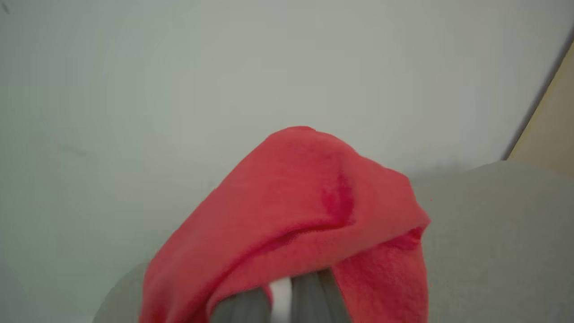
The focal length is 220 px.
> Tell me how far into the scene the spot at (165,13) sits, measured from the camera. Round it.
Somewhere near 0.23 metres.
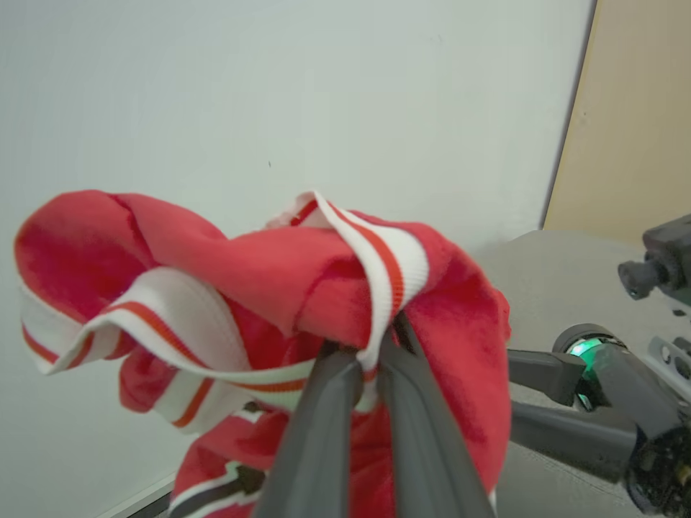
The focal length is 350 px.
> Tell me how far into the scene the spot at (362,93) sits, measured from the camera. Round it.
Somewhere near 0.68 metres.
